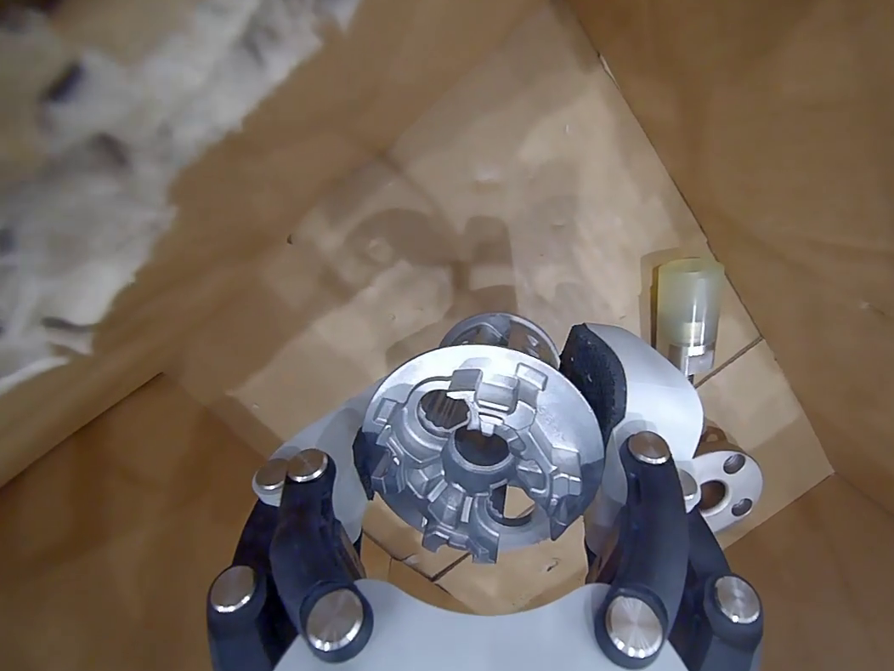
What's the actual width across the grey cast metal hub seen at (461,423)?
Answer: about 5.2 cm
